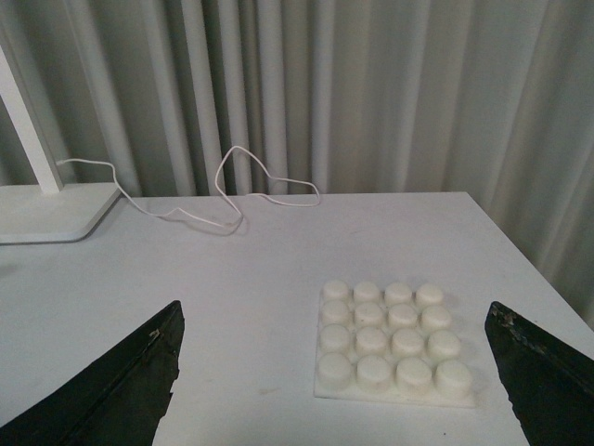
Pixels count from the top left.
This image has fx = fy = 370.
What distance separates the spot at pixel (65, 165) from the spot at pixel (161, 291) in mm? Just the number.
354
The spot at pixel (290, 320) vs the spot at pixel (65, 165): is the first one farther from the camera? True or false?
False
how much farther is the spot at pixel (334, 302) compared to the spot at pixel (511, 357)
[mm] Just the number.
301
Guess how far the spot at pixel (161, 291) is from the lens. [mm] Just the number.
412
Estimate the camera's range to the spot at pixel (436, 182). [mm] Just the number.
658
